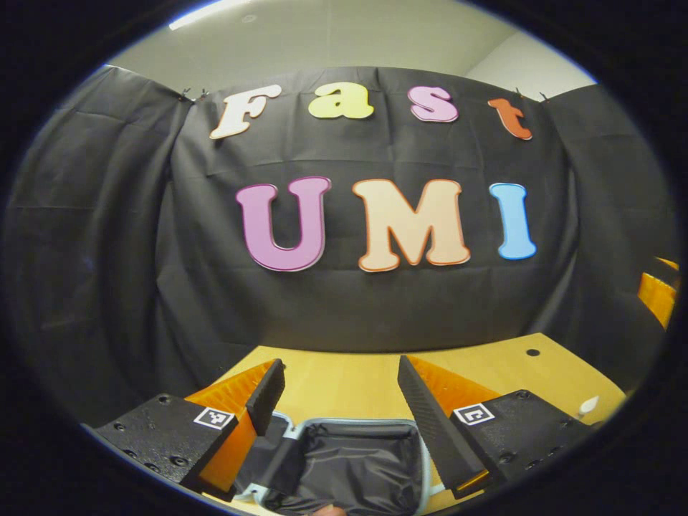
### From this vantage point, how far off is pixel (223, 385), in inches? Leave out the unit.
3.5

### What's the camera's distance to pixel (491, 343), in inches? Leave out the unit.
25.5

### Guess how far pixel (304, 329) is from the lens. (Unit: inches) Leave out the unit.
29.9

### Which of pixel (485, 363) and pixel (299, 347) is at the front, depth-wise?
pixel (485, 363)

